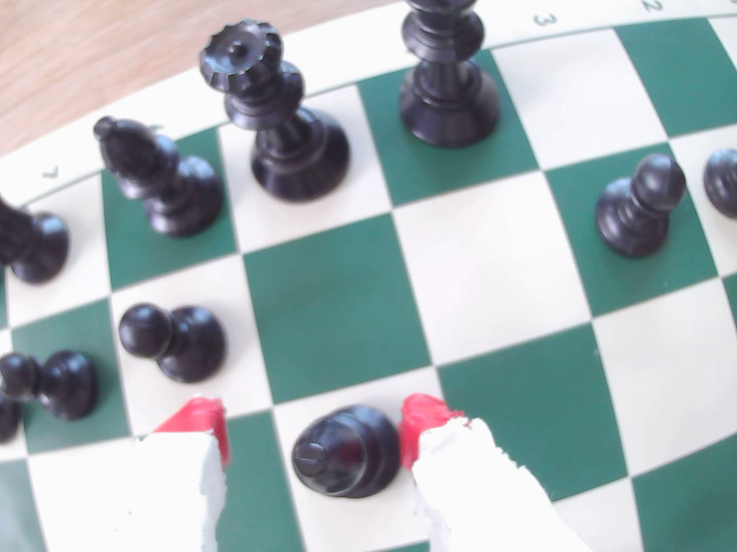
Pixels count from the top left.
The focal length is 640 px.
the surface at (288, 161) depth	0.141 metres
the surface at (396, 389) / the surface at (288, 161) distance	0.056 metres
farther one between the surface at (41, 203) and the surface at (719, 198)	The surface at (41, 203)
